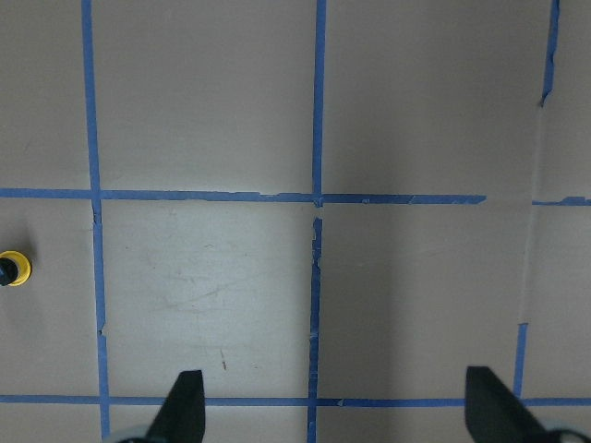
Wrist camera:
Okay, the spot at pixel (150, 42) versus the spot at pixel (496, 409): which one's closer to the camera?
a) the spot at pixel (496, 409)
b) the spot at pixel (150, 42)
a
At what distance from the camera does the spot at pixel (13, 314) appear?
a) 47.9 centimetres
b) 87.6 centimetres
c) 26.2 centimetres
a
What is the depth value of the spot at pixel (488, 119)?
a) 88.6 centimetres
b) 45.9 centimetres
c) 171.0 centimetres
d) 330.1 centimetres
b
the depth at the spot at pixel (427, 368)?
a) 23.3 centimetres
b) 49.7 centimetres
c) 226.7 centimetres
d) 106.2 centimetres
b
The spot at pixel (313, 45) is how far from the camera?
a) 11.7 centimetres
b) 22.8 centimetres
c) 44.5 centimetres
c
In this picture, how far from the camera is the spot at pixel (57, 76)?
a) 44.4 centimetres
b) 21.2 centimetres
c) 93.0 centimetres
a
